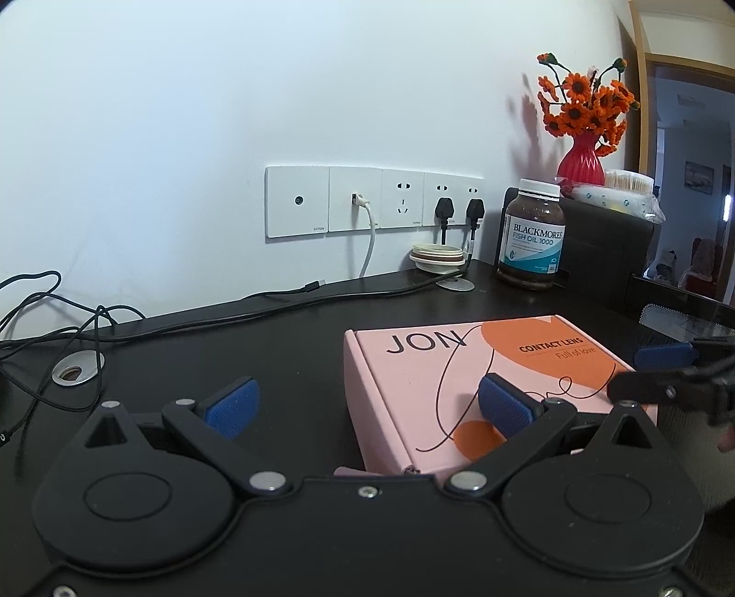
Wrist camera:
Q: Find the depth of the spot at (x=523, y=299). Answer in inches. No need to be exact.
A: ~18 in
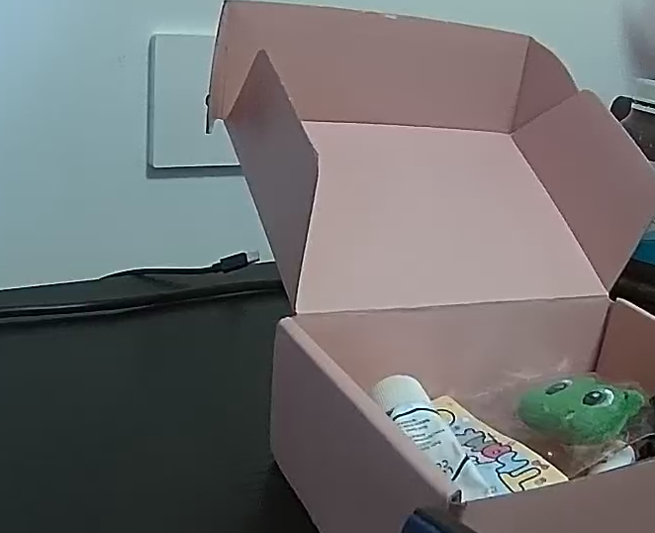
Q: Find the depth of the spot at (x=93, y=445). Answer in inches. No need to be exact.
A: ~11 in
